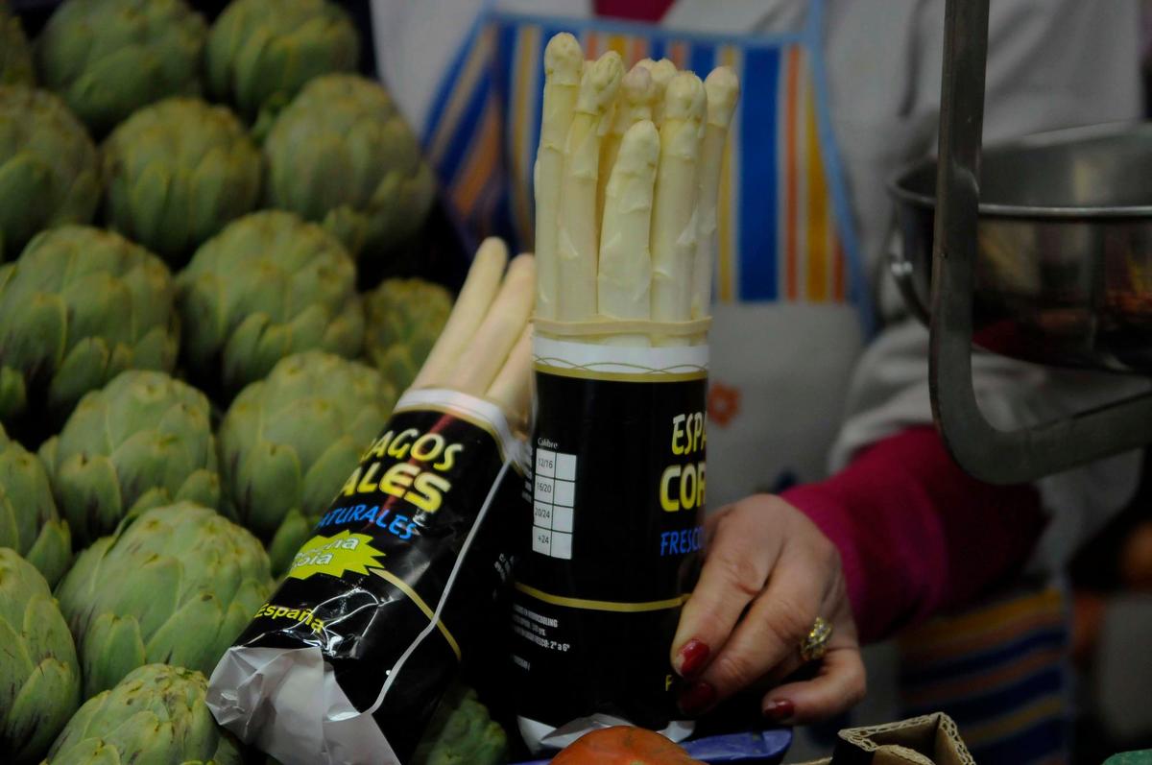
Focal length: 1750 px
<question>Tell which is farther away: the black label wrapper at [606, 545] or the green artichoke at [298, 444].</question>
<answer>Measured from the camera, the farther of the black label wrapper at [606, 545] and the green artichoke at [298, 444] is the green artichoke.</answer>
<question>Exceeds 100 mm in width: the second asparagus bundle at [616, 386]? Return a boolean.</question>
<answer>False</answer>
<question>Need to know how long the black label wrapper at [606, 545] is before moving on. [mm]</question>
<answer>The maximum extent of the black label wrapper at [606, 545] is roughly 128 mm.</answer>
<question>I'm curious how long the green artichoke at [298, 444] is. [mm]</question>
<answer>At full length, the green artichoke at [298, 444] measures close to 87 mm.</answer>
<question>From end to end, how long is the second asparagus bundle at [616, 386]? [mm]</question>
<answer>The longest side of the second asparagus bundle at [616, 386] is approximately 248 mm.</answer>
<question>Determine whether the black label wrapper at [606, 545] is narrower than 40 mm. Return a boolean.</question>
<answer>False</answer>
